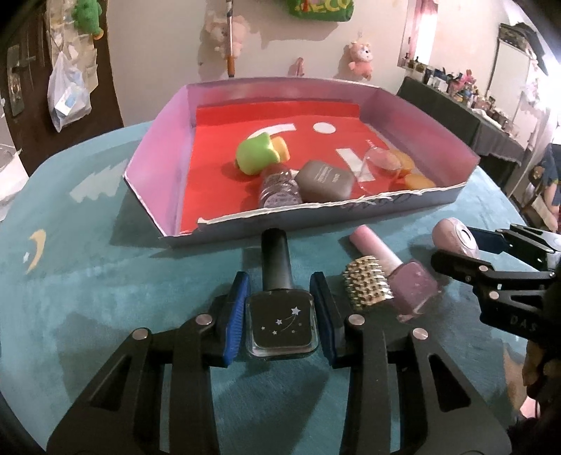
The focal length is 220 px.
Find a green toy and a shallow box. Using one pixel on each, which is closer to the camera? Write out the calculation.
Green toy: pixel (258, 152), depth ~ 18.0 cm
Shallow box: pixel (156, 171), depth ~ 13.6 cm
Comparison: 13.6 < 18.0
Answer: shallow box
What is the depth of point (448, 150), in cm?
19.6
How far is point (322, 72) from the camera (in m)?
1.024
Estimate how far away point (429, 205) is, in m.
0.187
